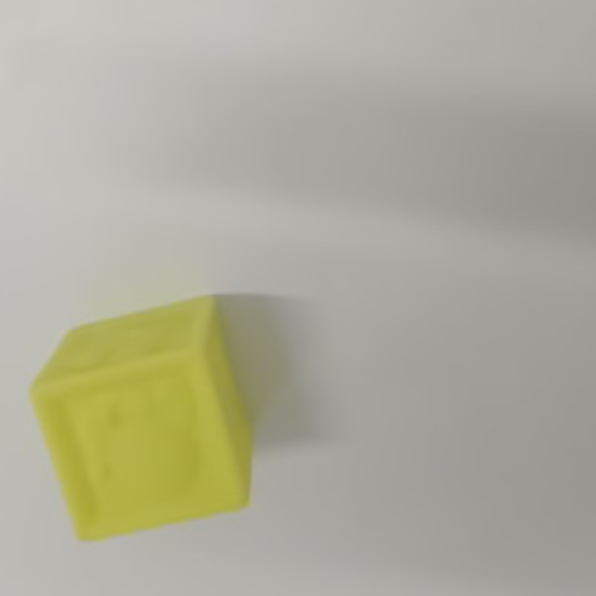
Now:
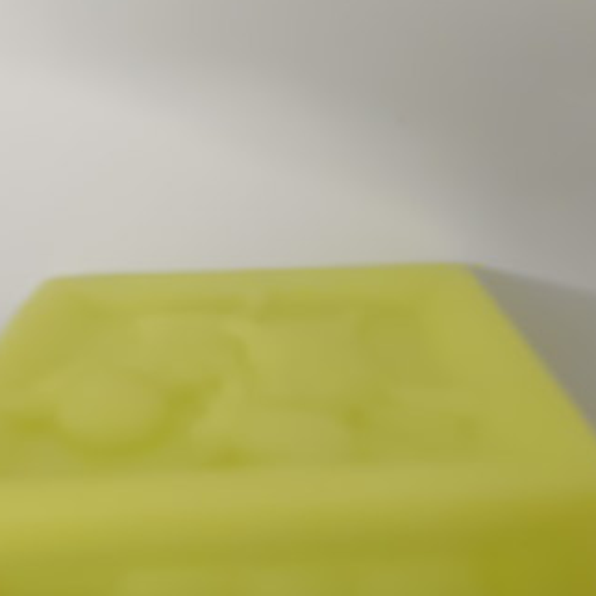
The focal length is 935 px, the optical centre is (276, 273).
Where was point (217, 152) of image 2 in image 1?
[115, 272]
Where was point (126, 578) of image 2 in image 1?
[93, 395]
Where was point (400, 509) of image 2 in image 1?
[155, 363]
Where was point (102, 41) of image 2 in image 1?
[68, 244]
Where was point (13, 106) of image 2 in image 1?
[44, 271]
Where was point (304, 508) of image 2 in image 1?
[132, 368]
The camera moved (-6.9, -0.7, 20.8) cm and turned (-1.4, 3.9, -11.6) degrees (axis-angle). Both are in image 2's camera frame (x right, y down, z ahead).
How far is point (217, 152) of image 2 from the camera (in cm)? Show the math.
In image 1: (115, 272)
Lens distortion: small
With the camera's turn undone = (115, 272) rotated by (1.4, -3.9, 11.6) degrees = (55, 210)
Disparity in x = 55 − 217 = -162 px
Pixels from centre = 55 − 276 = -221 px
Depth = (focal length × move right − pixels from centre × move ahead) ÷ disparity = (935 × (-6.9) − (-221) × 20.8) ÷ (-162) = (-6451.5 − (-4596.8)) ÷ (-162) = -1854.7 ÷ (-162) = 11.4 cm
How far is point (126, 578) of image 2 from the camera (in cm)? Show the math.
In image 1: (93, 395)
Lens distortion: small
With the camera's turn undone = (93, 395) rotated by (1.4, -3.9, 11.6) degrees = (8, 328)
Disparity in y = 328 − 578 = -250 px
Pixels from centre = 328 − 273 = 55 px
Depth = (focal length × move down − pixels from centre × move ahead) ÷ disparity = (935 × (-0.7) − 55 × 20.8) ÷ (-250) = (-654.5 − 1144) ÷ (-250) = -1798.5 ÷ (-250) = 7.2 cm
